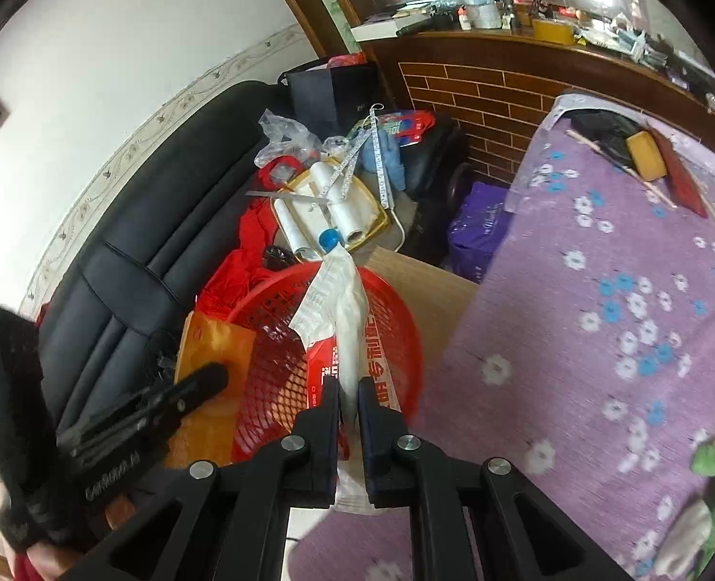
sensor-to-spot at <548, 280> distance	23 centimeters
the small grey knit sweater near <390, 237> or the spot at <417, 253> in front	no small grey knit sweater in view
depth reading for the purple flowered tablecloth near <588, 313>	20 centimeters
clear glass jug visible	nope
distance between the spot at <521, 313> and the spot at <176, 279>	97 centimeters
